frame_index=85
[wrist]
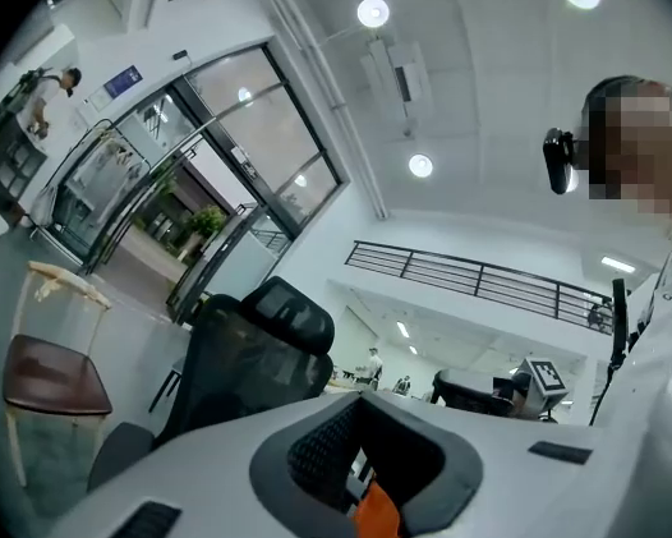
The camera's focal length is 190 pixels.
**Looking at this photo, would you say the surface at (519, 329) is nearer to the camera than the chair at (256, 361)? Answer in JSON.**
{"result": false}

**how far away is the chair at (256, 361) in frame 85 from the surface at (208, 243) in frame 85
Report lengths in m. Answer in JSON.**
{"result_m": 3.62}

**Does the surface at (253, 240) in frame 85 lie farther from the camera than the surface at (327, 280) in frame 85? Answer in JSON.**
{"result": false}

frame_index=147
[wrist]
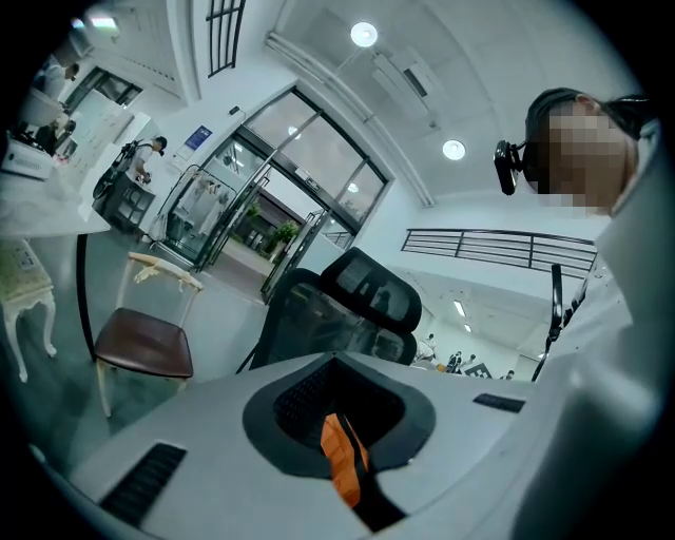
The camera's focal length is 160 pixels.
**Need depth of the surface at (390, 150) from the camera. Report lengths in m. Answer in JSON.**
{"result_m": 3.39}

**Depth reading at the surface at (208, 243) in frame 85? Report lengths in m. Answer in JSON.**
{"result_m": 3.39}

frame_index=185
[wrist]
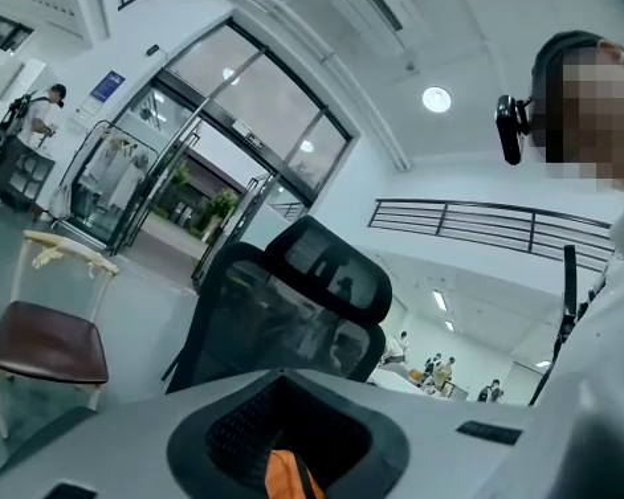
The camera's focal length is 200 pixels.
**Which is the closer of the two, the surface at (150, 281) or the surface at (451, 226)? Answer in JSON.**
{"result": "surface at (150, 281)"}

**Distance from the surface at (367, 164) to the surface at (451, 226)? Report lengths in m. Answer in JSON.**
{"result_m": 2.18}

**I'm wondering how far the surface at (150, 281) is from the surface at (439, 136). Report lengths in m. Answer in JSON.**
{"result_m": 5.74}

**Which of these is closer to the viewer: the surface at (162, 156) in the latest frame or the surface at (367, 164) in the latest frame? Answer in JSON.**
{"result": "surface at (162, 156) in the latest frame"}

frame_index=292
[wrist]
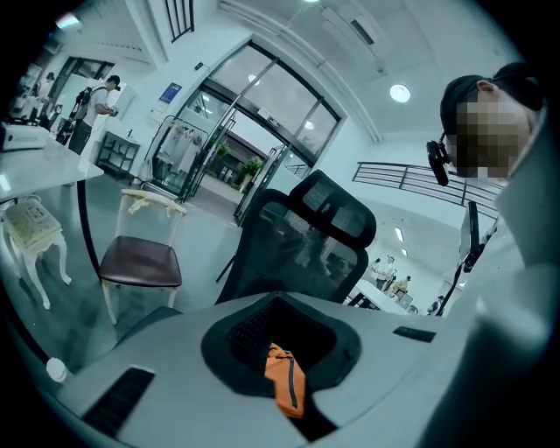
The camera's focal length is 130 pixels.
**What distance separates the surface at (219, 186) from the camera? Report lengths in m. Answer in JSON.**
{"result_m": 4.04}

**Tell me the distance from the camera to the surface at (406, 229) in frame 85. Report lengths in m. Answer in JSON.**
{"result_m": 4.61}

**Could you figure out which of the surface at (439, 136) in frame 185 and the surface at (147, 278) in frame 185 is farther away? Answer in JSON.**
{"result": "surface at (439, 136) in frame 185"}

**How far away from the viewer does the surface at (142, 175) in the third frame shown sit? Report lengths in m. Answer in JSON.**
{"result_m": 2.01}

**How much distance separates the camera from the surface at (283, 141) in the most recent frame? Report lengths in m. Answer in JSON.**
{"result_m": 3.04}

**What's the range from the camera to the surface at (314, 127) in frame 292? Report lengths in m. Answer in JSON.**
{"result_m": 3.25}

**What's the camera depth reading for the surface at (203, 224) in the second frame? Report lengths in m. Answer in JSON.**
{"result_m": 2.14}

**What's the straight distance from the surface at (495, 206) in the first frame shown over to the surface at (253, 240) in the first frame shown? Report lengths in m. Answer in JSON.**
{"result_m": 5.50}

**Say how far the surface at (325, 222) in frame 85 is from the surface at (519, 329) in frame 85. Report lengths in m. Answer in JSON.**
{"result_m": 4.21}

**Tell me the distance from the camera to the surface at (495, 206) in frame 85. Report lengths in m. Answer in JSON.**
{"result_m": 3.77}

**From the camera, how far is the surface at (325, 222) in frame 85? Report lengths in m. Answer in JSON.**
{"result_m": 4.22}

